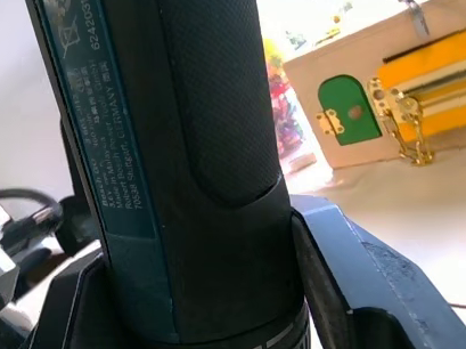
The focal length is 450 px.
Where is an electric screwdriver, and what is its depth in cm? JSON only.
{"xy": [148, 33], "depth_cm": 6.2}
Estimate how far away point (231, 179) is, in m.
0.07
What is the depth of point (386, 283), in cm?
6.1
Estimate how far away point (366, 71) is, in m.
0.40
